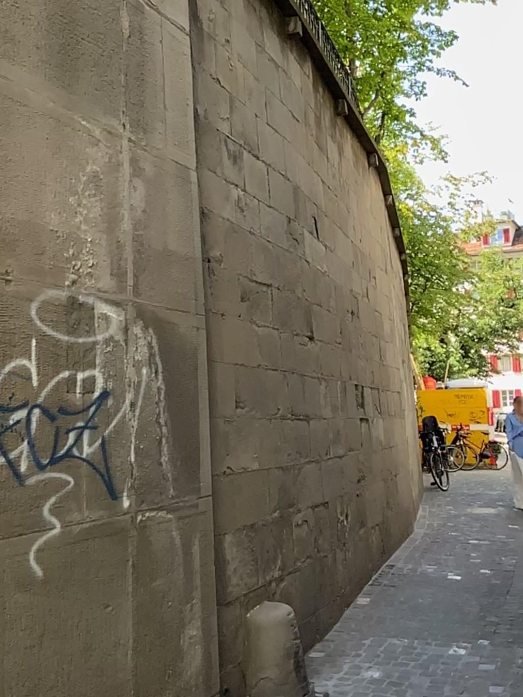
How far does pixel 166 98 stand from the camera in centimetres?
433

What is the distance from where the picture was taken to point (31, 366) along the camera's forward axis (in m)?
3.30

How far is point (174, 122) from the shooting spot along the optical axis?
4.39 meters

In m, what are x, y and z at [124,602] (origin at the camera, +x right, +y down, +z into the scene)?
(-0.56, 1.03, 3.77)

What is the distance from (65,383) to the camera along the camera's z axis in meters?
3.48

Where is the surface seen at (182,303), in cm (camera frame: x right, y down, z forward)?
(-38, -22, 438)

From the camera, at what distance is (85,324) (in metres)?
3.63

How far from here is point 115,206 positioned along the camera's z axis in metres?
3.88

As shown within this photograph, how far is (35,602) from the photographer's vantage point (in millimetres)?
3264

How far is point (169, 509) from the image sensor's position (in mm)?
4169

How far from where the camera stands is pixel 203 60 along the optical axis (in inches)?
191

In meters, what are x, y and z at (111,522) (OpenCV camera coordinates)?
(-0.61, 0.70, 3.72)
